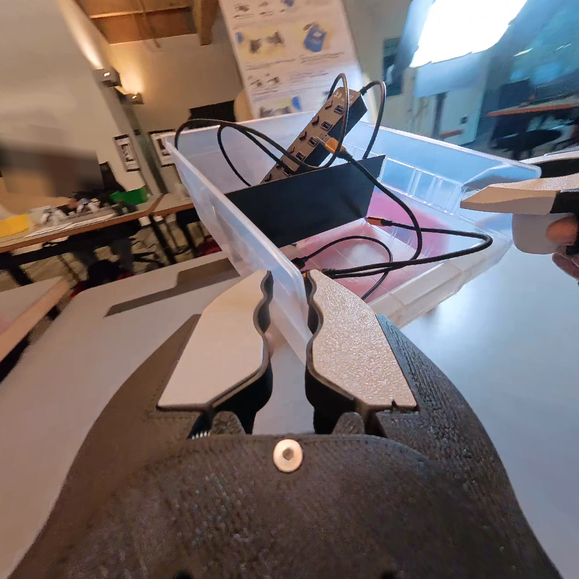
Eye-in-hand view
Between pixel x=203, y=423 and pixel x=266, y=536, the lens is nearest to pixel x=266, y=536.
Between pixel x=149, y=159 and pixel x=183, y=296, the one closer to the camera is pixel x=183, y=296.
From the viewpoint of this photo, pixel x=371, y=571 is 4 cm away.
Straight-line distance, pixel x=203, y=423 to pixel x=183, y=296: 52 cm.
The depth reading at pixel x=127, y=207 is 159 cm.
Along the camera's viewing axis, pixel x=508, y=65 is 383 cm out.
